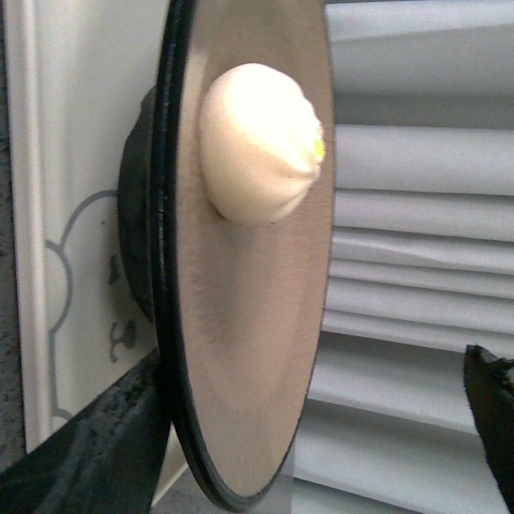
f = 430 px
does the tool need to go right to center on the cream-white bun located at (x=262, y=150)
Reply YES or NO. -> NO.
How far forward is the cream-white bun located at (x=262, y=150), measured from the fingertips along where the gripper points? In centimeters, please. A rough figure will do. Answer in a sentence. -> The forward offset of the cream-white bun located at (x=262, y=150) from the gripper's fingertips along the gripper's axis is 6 cm.
